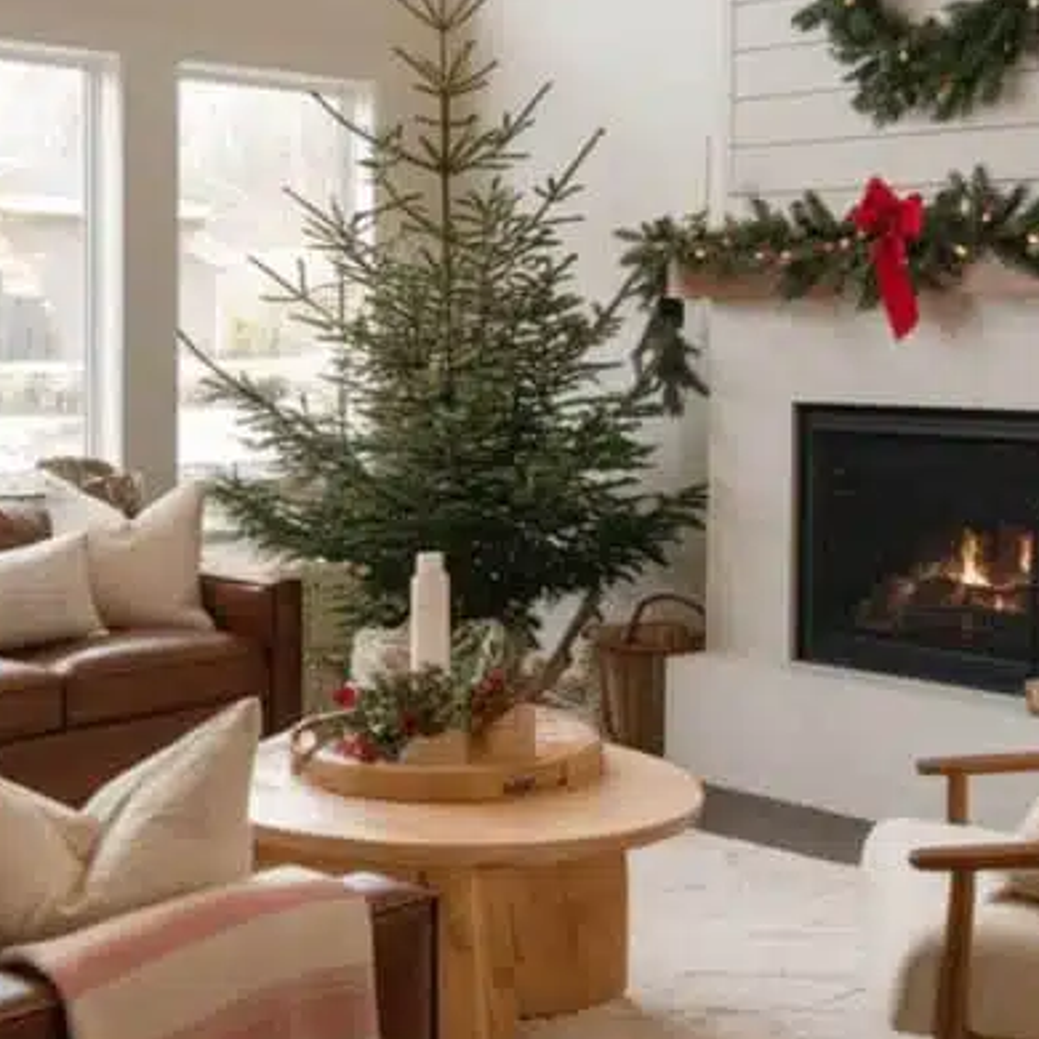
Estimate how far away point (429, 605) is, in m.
4.027
